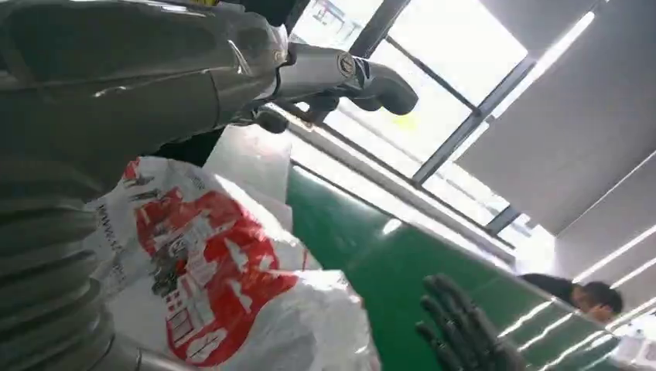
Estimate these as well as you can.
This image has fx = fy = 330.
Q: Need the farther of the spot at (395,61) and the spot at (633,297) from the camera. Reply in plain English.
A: That's the spot at (633,297).
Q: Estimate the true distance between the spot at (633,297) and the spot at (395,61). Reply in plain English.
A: 3.74 m
